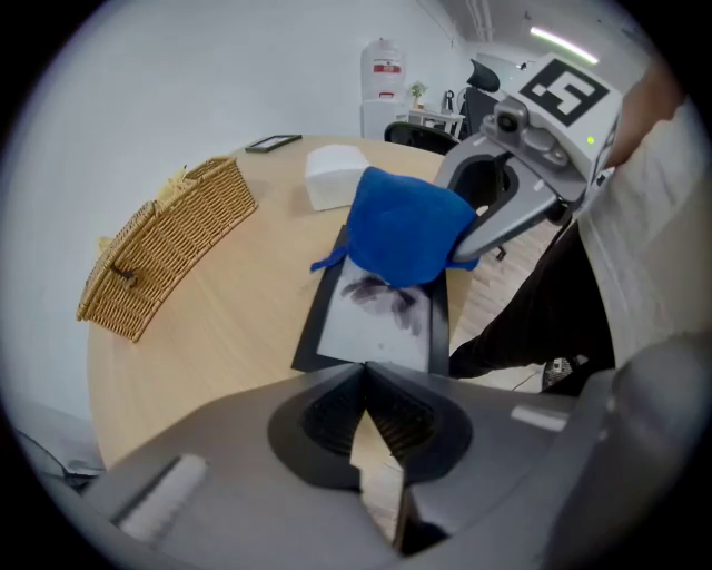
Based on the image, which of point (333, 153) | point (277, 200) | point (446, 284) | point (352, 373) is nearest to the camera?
point (352, 373)

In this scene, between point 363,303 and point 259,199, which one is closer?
point 363,303

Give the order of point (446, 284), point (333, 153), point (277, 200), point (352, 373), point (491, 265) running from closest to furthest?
point (352, 373)
point (446, 284)
point (333, 153)
point (277, 200)
point (491, 265)

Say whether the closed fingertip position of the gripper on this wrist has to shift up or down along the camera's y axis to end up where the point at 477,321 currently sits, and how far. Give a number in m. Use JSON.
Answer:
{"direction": "down", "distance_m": 0.190}

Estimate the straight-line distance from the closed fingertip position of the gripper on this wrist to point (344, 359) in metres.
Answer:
0.02

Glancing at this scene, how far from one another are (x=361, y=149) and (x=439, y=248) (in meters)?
0.42

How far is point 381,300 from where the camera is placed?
140 millimetres

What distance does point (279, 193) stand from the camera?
261 mm

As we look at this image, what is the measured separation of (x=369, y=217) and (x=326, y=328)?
90 mm

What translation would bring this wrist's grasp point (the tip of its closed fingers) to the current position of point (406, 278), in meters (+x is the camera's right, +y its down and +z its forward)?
(0.025, -0.057, 0.004)

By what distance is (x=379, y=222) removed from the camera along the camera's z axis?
0.11 m

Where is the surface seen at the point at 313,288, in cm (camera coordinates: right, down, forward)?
(-4.4, 0.4, 15.7)

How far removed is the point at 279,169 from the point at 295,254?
296 mm

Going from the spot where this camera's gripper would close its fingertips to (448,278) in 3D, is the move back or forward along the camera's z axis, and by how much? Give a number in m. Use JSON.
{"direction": "forward", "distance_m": 0.045}

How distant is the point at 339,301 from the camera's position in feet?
0.46

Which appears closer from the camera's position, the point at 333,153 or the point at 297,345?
the point at 297,345

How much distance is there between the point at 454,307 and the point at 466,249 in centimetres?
5.4

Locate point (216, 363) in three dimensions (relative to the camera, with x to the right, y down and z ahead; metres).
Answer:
(-0.133, 0.074, 0.121)

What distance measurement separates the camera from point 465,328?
0.95 metres

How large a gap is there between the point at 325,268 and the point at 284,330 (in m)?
0.07

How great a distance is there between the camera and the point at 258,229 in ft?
0.69

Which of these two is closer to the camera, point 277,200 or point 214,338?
point 214,338

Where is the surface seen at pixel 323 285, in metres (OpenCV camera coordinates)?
(-0.032, 0.001, 0.149)

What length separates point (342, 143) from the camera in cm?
41.1

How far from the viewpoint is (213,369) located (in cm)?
11.8

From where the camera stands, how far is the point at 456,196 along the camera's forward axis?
10.1 cm

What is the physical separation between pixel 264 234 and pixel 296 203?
0.244ft
